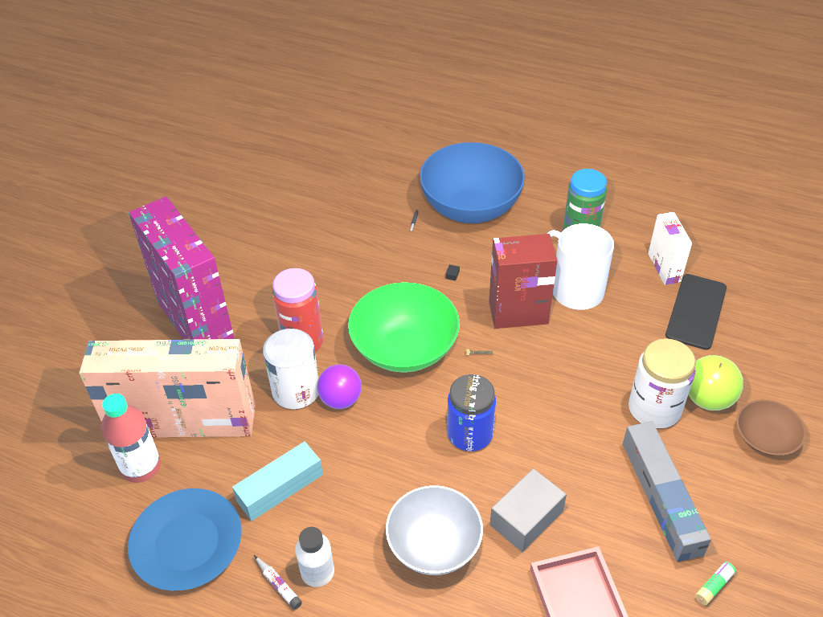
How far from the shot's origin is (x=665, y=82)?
1980 mm

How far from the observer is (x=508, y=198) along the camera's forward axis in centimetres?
172.0

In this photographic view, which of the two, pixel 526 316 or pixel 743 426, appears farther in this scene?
pixel 526 316

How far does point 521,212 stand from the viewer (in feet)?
5.658

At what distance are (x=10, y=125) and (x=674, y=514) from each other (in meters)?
1.484

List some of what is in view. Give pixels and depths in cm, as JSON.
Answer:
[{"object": "battery", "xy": [715, 583], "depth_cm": 122.6}, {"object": "jar", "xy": [662, 382], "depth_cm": 132.9}]

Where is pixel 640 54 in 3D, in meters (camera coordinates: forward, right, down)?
(2.049, 0.496, -0.549)

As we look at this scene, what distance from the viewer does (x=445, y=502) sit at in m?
1.303

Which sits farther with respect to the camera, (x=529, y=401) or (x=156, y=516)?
(x=529, y=401)

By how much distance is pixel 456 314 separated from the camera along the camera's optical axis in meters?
1.485

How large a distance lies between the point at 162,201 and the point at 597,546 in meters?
0.814

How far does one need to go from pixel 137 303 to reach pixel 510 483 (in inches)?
27.51

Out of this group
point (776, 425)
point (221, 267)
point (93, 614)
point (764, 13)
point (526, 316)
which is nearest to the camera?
point (93, 614)

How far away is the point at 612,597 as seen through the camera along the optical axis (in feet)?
4.036

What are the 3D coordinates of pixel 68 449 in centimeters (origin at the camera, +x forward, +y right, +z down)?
(140.2, -50.7, 20.8)

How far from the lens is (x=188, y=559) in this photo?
1.277 m

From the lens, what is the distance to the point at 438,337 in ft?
4.974

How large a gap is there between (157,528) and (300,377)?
0.288 meters
